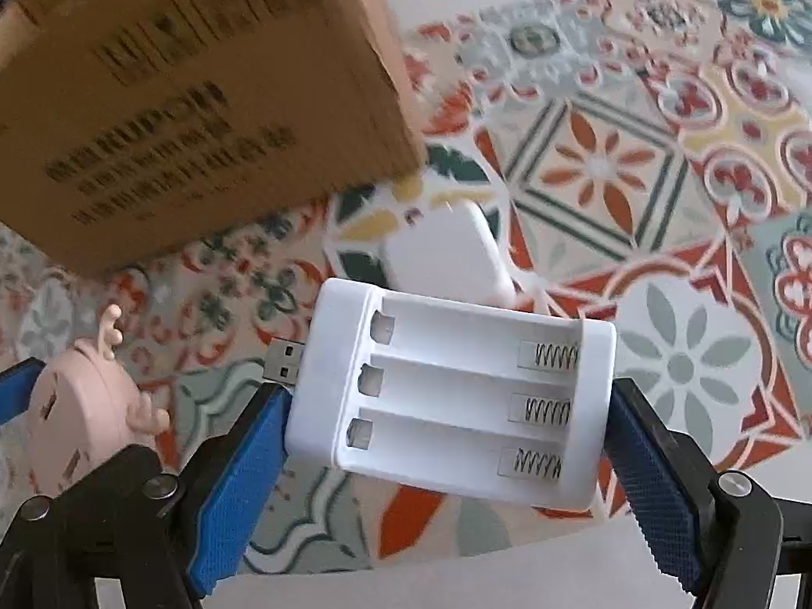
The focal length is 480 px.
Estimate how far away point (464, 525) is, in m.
0.162
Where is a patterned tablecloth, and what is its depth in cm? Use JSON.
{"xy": [790, 160], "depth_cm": 19.8}
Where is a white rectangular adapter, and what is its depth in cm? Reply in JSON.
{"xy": [450, 254], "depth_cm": 18.0}
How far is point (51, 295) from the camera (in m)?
0.260
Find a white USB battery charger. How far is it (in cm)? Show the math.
Location: (454, 394)
Endpoints: (428, 489), (459, 302)
Size in the image = √((459 − 428)² + (489 − 302)²) = 190 px
True size ≈ 4.5 cm
Depth = focal length × true size ÷ size in the image = 480 × 4.5 ÷ 190 = 11.4 cm
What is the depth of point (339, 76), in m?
0.165
